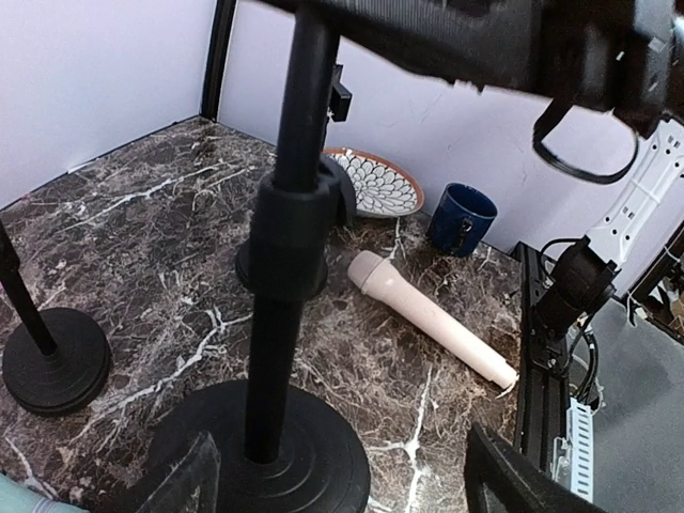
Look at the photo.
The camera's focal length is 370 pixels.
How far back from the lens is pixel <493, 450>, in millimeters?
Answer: About 71 millimeters.
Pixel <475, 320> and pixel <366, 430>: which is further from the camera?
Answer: Pixel <475, 320>.
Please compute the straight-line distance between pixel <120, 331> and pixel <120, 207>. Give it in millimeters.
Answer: About 206 millimeters.
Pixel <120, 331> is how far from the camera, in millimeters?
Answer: About 310 millimeters.
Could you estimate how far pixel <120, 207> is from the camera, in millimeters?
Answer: About 437 millimeters.
